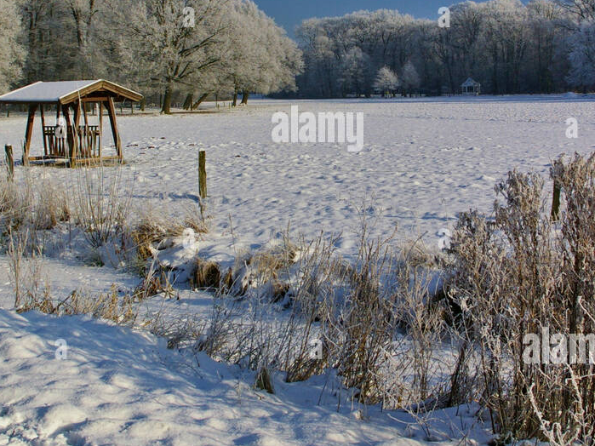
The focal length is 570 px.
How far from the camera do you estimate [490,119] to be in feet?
103

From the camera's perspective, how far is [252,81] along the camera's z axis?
1891 inches

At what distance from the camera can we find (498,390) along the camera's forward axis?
3334mm

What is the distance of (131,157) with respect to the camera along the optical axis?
18471 mm

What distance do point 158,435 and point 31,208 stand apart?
26.7 ft

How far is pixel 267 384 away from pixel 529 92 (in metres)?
79.9

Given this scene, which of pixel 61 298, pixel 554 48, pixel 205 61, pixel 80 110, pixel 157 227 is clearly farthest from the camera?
pixel 554 48

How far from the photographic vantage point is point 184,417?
3206 millimetres

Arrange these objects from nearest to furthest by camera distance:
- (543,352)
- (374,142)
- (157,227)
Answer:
(543,352) < (157,227) < (374,142)

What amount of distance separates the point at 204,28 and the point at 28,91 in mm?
25251

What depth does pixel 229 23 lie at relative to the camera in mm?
42263

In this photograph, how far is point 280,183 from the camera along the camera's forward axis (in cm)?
1331

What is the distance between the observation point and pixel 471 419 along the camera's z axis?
12.1 ft

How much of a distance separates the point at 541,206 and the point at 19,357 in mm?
3464

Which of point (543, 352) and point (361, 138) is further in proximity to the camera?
point (361, 138)

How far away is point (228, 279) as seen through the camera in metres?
7.63

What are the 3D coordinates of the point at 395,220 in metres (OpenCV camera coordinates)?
(1.59, -0.06, 9.25)

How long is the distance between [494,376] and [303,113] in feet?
124

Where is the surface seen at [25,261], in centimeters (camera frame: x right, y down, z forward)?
(-338, 46, 736)

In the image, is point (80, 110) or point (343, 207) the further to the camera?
point (80, 110)

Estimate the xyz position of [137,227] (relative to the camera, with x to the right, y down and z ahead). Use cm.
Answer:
(-257, 5, 941)

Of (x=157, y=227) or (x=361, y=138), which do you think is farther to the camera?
(x=361, y=138)

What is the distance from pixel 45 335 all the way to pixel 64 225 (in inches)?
242
